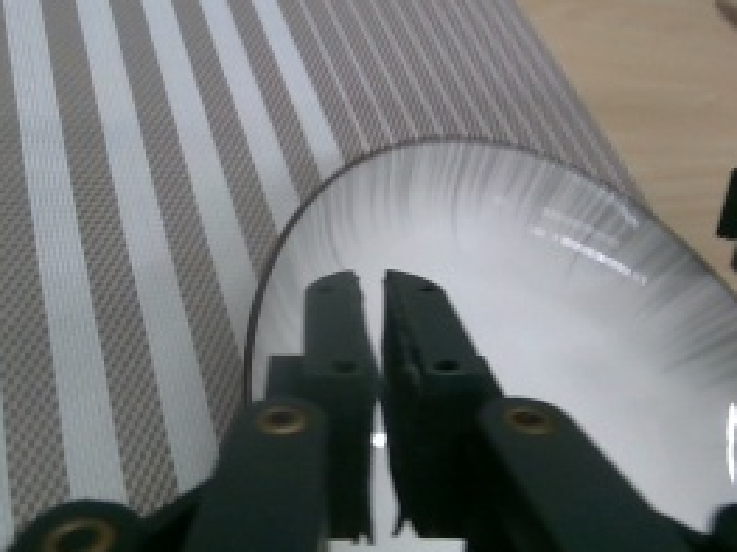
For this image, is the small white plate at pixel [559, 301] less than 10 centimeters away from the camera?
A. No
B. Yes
A

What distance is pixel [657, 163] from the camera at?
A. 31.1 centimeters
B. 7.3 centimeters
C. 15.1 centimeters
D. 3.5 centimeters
A

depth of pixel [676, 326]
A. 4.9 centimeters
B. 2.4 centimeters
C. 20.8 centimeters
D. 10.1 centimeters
C

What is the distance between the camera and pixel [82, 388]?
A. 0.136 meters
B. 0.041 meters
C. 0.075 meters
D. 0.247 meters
A

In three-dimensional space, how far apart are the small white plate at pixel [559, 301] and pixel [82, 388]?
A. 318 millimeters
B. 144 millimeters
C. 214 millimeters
B

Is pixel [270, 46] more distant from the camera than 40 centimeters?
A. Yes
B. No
B

